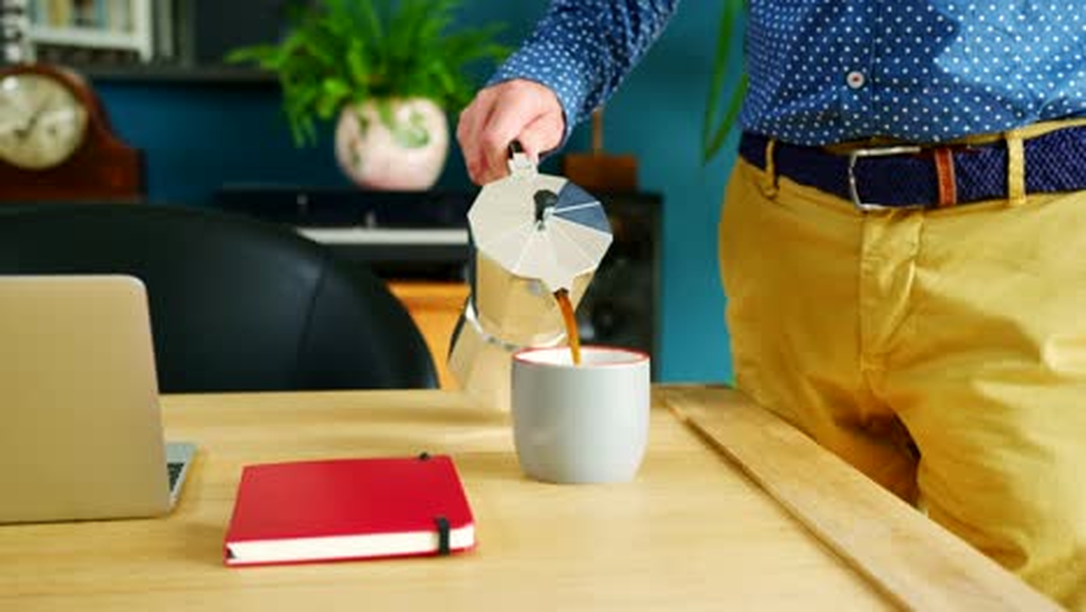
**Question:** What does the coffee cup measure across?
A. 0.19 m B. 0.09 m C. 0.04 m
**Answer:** B. 0.09 m

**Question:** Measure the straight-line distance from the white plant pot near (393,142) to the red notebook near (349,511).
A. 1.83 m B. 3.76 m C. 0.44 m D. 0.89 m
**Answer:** A. 1.83 m

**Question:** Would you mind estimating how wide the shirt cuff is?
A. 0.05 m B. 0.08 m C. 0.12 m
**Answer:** B. 0.08 m

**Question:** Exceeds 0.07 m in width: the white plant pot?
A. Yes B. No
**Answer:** A. Yes

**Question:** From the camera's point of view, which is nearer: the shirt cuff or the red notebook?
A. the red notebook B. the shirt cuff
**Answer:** A. the red notebook

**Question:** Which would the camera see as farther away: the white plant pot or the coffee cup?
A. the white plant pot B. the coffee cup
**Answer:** A. the white plant pot

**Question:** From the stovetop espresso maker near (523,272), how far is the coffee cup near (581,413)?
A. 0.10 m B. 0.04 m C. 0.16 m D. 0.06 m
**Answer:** A. 0.10 m

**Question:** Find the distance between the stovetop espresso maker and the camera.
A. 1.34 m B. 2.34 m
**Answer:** A. 1.34 m

